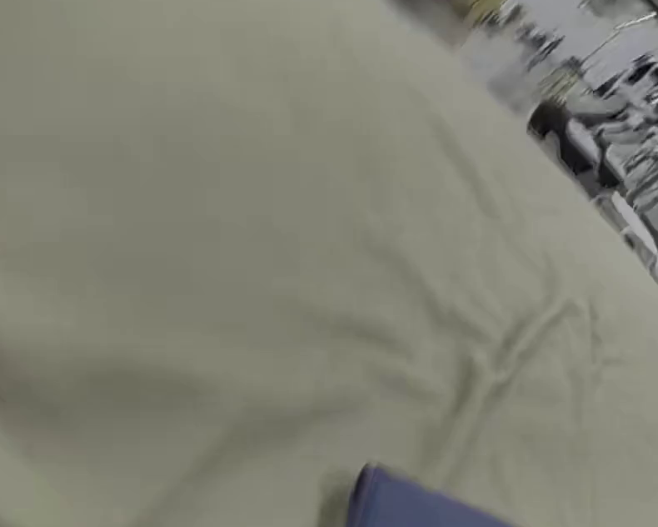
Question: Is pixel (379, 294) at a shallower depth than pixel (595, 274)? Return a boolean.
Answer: True

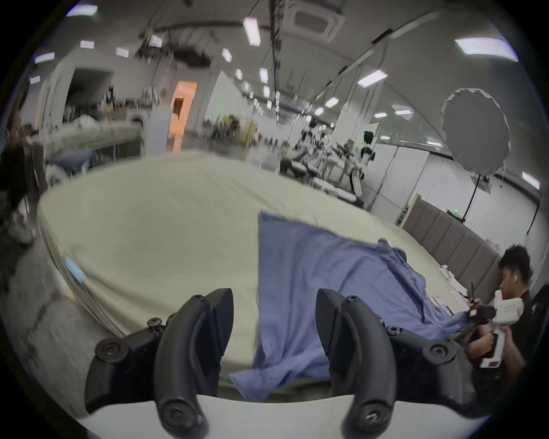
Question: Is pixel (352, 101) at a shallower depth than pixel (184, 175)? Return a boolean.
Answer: False

